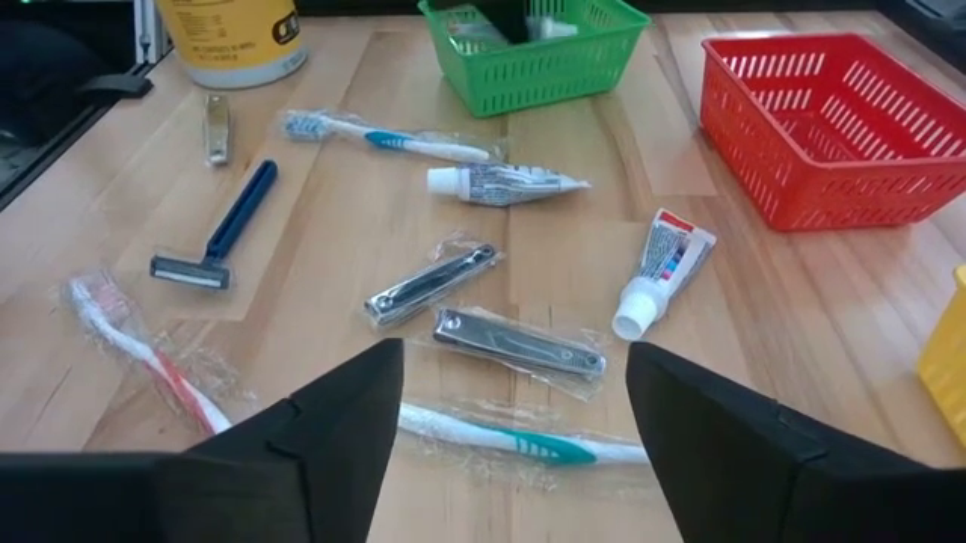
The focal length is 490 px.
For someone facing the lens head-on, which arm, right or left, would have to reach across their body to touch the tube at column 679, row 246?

Right.

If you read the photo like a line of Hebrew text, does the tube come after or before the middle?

Before.

